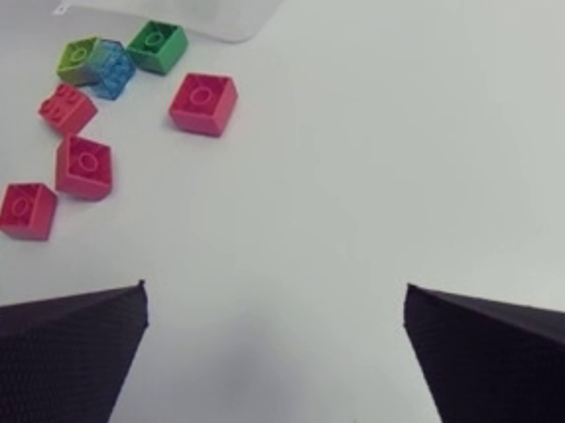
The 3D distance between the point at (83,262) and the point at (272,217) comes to 11.8cm.
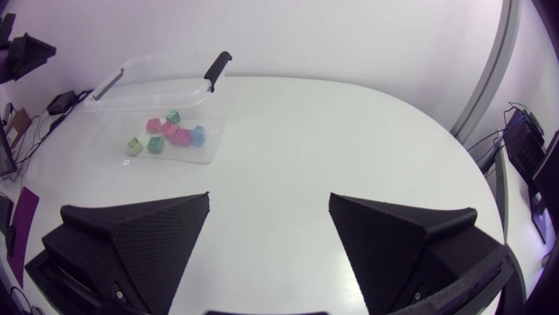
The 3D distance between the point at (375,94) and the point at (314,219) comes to 47.5cm.
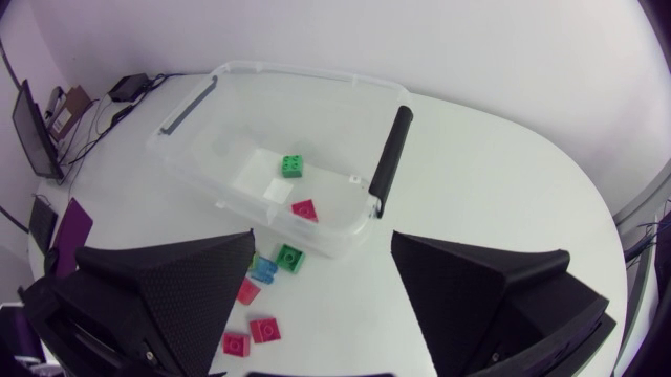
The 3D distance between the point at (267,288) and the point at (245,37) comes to 57.7cm.
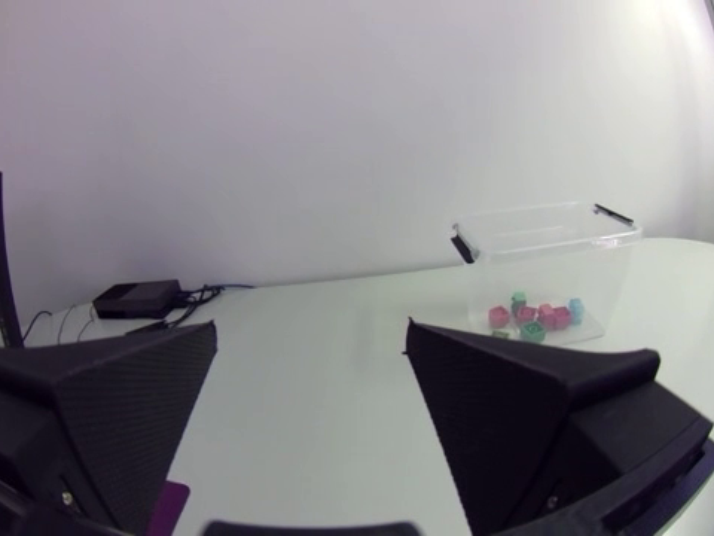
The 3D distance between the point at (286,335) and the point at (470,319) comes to 32.7cm.
